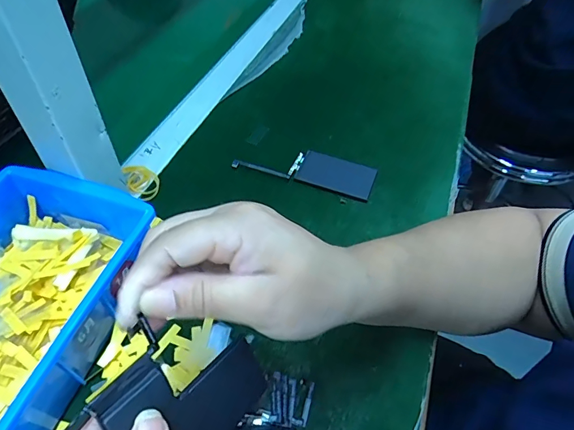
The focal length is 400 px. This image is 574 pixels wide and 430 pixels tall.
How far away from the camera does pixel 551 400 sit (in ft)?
0.757

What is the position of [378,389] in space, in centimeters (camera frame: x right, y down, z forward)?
(6.6, 12.6, 29.0)

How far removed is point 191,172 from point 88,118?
0.135 m

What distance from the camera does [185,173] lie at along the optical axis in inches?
16.83

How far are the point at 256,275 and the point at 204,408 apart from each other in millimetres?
70

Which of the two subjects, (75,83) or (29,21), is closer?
(29,21)

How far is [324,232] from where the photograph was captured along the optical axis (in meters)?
0.387

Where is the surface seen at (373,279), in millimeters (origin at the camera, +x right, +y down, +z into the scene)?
(46, 34, 211)

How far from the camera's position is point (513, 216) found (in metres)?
0.324

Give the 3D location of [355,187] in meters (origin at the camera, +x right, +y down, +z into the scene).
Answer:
(0.071, -0.028, 0.414)

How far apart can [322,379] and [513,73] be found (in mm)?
689

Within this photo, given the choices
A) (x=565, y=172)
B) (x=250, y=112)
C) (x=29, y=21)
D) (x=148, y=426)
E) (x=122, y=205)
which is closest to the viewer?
(x=148, y=426)

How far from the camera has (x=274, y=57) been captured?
1.898ft

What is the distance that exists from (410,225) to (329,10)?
0.384 m

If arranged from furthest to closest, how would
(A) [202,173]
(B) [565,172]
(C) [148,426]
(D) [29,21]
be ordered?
(B) [565,172] > (A) [202,173] > (D) [29,21] > (C) [148,426]

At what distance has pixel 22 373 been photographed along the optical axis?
10.41 inches

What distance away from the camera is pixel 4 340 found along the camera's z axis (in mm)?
275

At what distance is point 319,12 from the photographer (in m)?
0.610

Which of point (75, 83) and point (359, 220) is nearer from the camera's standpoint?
point (75, 83)

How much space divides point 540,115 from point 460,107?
1.243 feet

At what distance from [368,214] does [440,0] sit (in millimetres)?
541

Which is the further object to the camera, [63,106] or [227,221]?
[63,106]

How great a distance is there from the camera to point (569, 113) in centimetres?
77.0
